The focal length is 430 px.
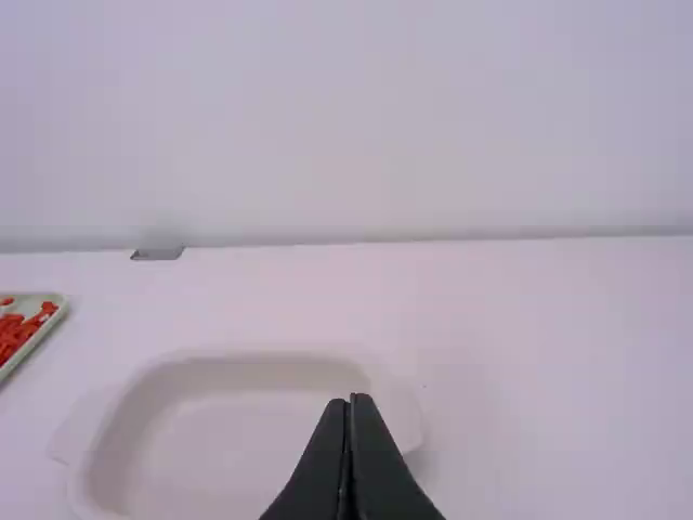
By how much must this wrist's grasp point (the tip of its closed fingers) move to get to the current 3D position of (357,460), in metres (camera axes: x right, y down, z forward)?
(0.001, -0.004, -0.028)

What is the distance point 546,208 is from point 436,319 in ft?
0.876

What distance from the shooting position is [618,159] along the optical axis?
0.547m

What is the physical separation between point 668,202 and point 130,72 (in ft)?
2.334

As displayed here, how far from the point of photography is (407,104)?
510 mm

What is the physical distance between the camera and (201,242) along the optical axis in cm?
59.4

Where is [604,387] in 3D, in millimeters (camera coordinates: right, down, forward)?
(214, 102, 350)

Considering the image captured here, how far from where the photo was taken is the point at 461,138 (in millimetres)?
531

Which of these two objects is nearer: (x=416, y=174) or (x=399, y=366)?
(x=399, y=366)

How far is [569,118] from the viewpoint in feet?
1.709

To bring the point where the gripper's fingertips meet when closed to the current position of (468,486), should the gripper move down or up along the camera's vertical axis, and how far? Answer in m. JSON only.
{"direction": "down", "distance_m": 0.111}

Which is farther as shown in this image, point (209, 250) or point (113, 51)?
point (209, 250)

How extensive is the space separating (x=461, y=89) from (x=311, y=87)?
0.586 ft

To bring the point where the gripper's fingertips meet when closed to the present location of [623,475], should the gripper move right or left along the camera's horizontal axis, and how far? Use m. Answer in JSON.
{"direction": "right", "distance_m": 0.184}

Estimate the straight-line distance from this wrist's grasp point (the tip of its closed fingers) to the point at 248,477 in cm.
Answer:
22.7

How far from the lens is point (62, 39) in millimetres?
468

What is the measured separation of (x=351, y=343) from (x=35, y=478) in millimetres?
256

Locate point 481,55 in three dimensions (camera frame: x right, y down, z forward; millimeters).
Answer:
(153, -241, 485)

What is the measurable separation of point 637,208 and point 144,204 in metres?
0.672

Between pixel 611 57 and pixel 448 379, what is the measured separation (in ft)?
1.387

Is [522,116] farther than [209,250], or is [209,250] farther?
[209,250]

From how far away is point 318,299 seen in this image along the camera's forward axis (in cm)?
46.6

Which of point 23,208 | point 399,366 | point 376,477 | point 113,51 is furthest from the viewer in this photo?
point 23,208

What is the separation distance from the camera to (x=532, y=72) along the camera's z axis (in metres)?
0.494

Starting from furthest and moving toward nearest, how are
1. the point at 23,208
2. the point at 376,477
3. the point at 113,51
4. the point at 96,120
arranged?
the point at 23,208 > the point at 96,120 > the point at 113,51 > the point at 376,477

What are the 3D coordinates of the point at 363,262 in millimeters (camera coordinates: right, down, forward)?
(19, -3, 533)

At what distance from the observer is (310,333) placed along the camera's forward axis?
0.417 meters
